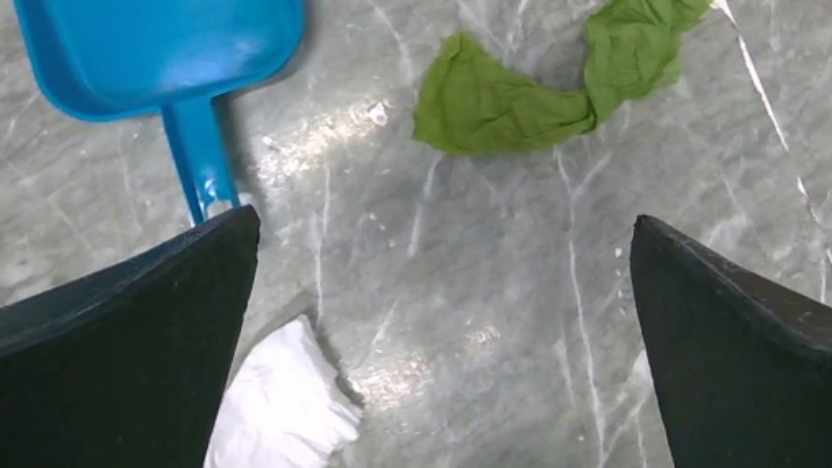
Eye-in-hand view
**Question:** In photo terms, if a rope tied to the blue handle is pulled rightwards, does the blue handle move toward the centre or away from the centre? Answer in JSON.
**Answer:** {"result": "toward the centre"}

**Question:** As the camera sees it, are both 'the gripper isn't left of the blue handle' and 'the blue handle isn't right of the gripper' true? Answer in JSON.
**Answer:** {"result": "yes"}

